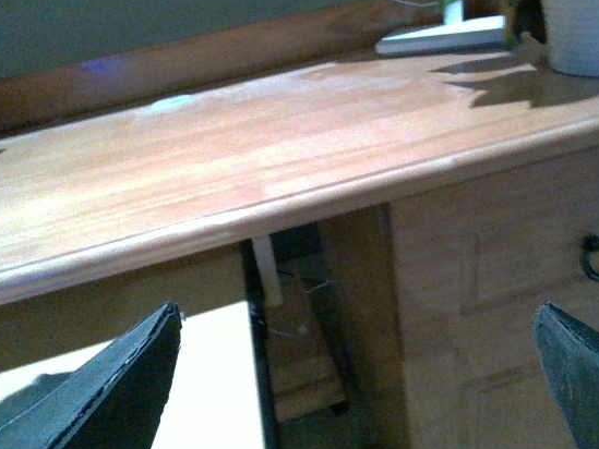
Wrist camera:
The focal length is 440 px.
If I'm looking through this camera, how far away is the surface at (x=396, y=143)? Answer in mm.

Close to 379 millimeters.

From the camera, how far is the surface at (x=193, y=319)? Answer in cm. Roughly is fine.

It's roughly 33 centimeters from the lens.

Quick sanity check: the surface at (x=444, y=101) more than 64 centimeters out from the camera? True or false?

False

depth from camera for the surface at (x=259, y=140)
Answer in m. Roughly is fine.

About 0.46 meters from the camera.

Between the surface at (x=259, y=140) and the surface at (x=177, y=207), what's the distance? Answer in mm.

Just about 142 millimeters.

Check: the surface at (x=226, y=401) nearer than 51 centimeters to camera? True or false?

True

